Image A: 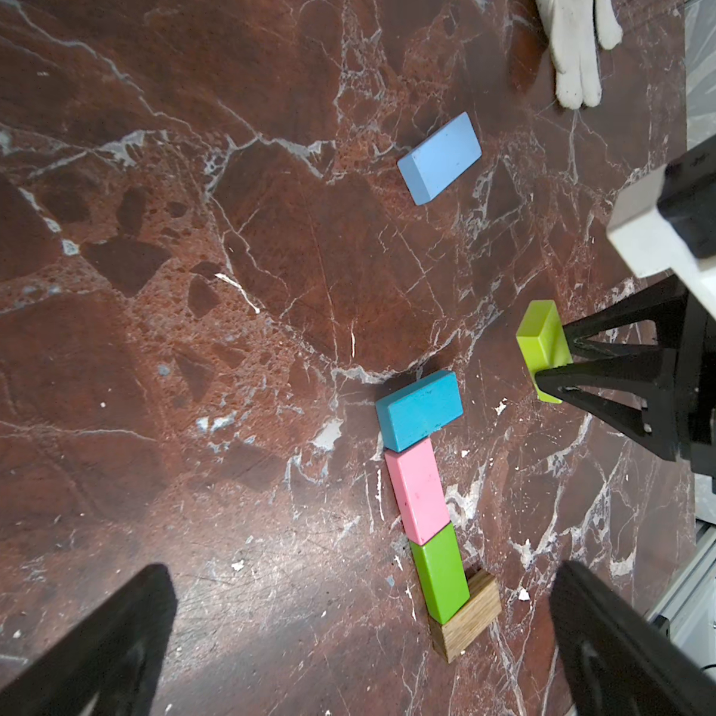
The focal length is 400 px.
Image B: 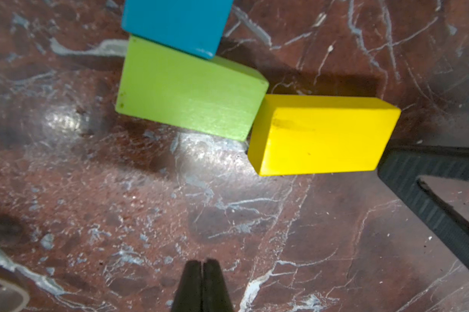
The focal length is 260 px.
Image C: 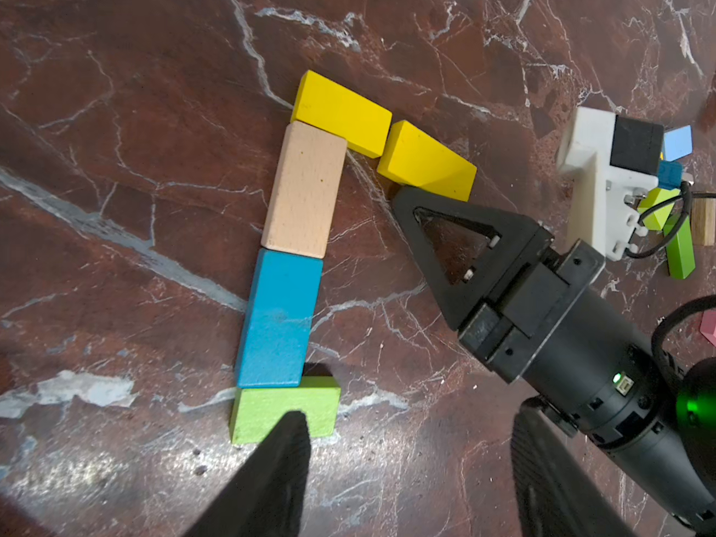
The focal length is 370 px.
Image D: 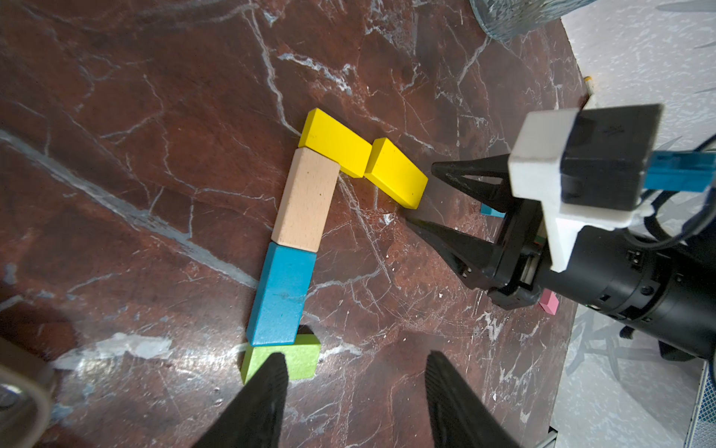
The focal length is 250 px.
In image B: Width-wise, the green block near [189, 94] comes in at 24 mm.
